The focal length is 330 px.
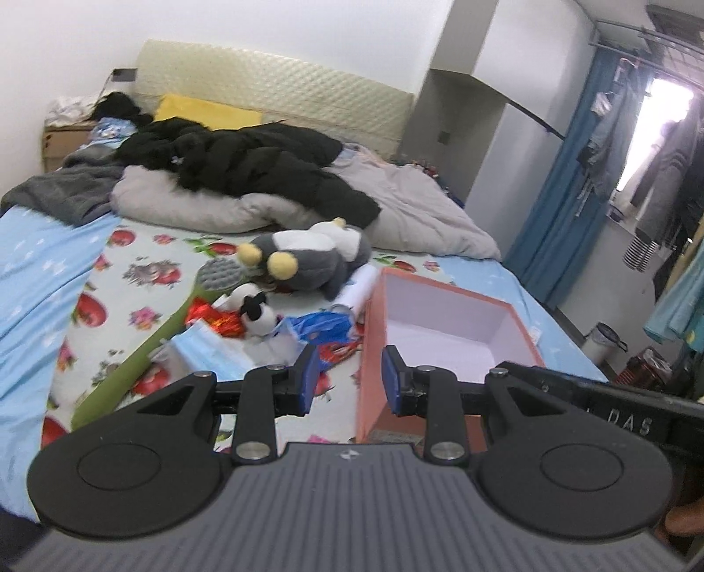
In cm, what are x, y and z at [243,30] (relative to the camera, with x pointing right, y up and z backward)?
(-65.9, 151.1, -151.4)

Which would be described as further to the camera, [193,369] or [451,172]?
[451,172]

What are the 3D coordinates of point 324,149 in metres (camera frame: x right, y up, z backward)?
(-0.095, 0.447, -1.093)

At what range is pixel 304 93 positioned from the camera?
181.0 centimetres

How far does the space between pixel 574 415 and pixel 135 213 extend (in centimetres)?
88.9

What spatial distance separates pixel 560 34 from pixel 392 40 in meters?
1.234

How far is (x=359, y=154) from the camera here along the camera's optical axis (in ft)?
4.513

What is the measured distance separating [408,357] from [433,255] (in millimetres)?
519

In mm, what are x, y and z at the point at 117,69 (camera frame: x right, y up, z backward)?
(-1461, 1297, -1349)

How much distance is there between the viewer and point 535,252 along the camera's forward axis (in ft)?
7.899

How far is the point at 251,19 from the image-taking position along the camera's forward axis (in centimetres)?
148.7

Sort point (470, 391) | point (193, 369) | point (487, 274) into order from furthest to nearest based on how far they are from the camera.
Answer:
1. point (487, 274)
2. point (193, 369)
3. point (470, 391)

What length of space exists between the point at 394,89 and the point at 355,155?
982mm

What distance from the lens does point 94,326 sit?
0.408 metres

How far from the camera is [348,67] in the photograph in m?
1.843

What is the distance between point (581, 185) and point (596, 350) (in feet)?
3.868

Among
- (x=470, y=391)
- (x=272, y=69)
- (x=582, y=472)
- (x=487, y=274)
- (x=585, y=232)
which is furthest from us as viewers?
(x=585, y=232)

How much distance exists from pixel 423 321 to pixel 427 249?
39.4cm

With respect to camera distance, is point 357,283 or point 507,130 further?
point 507,130

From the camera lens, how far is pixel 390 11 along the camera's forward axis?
5.447 ft

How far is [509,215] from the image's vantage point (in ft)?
7.654

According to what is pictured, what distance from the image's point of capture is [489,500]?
0.043m

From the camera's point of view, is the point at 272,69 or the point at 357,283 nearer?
the point at 357,283
